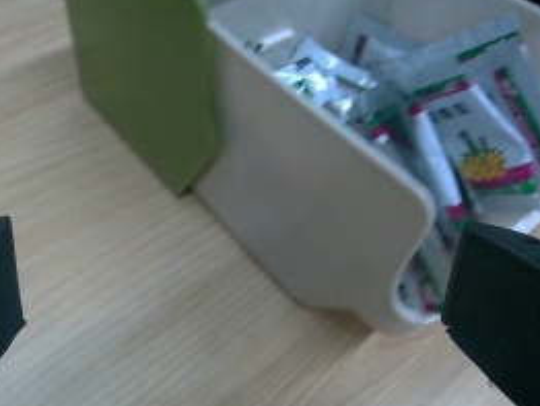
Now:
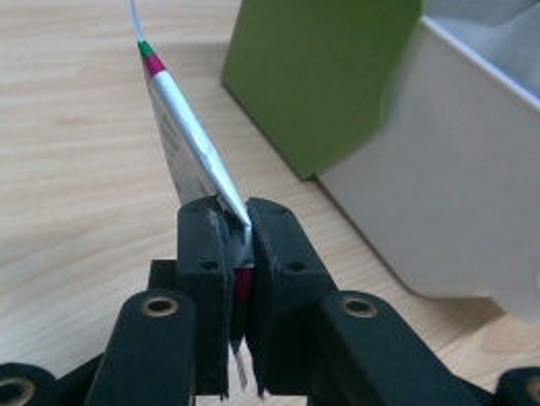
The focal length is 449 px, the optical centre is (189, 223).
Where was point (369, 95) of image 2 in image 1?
[196, 116]
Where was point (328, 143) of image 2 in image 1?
[183, 162]
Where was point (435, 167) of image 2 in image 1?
[278, 187]
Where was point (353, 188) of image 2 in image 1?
[223, 203]
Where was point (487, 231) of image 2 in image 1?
[338, 253]
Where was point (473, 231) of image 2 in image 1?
[327, 252]
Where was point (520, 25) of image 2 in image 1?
out of view
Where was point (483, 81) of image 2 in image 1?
[284, 100]
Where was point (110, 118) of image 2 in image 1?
out of view
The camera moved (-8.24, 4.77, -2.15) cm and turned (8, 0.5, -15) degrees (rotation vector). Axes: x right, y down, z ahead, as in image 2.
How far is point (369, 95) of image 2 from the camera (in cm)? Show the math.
Match in image 1: (196, 116)
Lens distortion: small
Corrected for the turn = (196, 116) rotated by (-8, -0.5, 15) degrees = (211, 185)
Disparity in x = 211 − 369 = -158 px
Pixels from centre = 211 − 189 = 22 px
Depth = (focal length × move right − pixels from centre × move ahead) ÷ disparity = (449 × (-8.24) − 22 × (-2.15)) ÷ (-158) = (-3699.76 − (-47.3)) ÷ (-158) = -3652.46 ÷ (-158) = 23.1 cm
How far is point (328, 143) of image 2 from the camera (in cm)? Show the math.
Match in image 1: (183, 162)
Lens distortion: small
Corrected for the turn = (183, 162) rotated by (-8, -0.5, 15) degrees = (187, 224)
Disparity in x = 187 − 328 = -141 px
Pixels from centre = 187 − 189 = -2 px
Depth = (focal length × move right − pixels from centre × move ahead) ÷ disparity = (449 × (-8.24) − (-2) × (-2.15)) ÷ (-141) = (-3699.76 − 4.3) ÷ (-141) = -3704.06 ÷ (-141) = 26.3 cm
